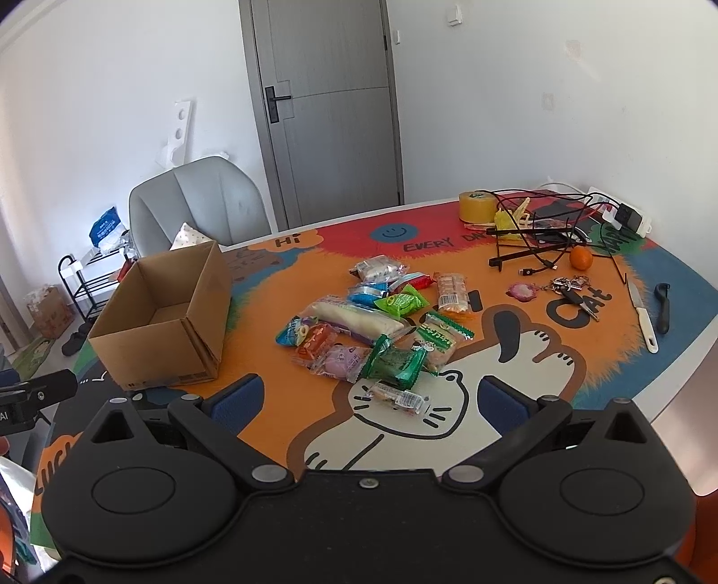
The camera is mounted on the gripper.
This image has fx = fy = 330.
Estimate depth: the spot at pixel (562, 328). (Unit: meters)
0.38 m
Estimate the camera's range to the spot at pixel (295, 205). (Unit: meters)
2.05 m
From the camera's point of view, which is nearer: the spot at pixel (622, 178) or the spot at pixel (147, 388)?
the spot at pixel (147, 388)
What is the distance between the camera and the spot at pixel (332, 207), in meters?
2.14 m
